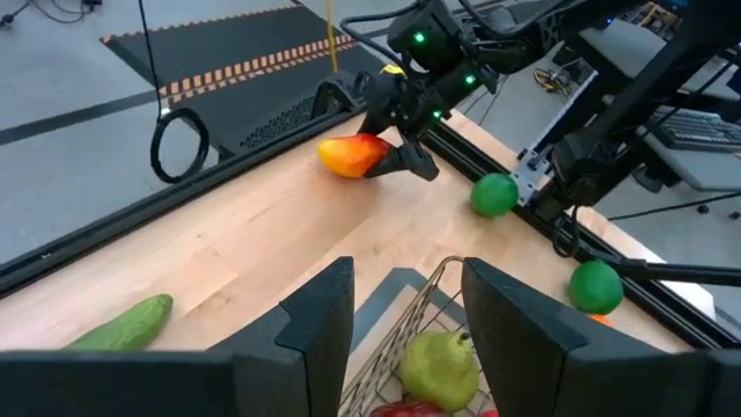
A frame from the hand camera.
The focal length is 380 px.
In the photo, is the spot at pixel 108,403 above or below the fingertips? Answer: below
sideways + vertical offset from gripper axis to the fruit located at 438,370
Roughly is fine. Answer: 5 cm to the right, then 21 cm down
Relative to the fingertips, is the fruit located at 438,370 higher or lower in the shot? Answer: lower
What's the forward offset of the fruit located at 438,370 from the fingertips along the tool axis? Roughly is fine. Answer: 19 cm
